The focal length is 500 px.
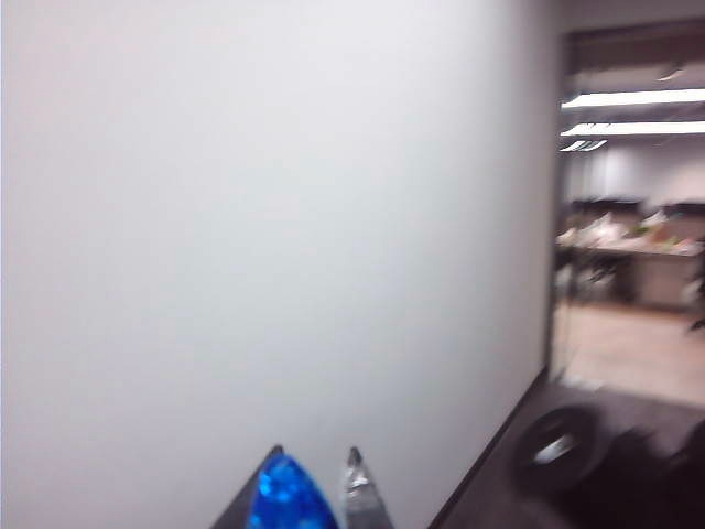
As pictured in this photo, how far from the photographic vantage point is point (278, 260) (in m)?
0.918

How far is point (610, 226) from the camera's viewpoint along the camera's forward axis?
357.0 centimetres

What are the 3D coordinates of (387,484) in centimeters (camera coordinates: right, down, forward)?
(7.1, 61.2, 140.5)

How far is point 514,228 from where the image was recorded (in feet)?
6.991

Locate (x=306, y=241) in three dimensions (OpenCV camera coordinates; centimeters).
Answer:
(-10.9, -4.7, 98.8)

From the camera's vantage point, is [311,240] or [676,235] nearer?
[311,240]

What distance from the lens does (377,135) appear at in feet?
3.862

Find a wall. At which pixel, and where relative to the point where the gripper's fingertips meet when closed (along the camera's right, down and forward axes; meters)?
[274, 220], offset (-0.148, -0.119, 0.809)

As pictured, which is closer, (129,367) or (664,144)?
(129,367)

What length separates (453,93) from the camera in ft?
4.925

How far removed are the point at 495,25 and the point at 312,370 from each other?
4.496ft

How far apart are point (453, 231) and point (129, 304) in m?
1.125

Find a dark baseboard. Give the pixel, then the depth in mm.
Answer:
(467, 481), 1932 mm

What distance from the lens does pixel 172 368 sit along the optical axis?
741mm

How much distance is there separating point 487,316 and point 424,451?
1.943 feet

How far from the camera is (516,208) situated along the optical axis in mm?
2118

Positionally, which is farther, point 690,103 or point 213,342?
point 690,103

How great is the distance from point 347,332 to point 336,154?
1.305 ft

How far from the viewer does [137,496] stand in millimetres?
705
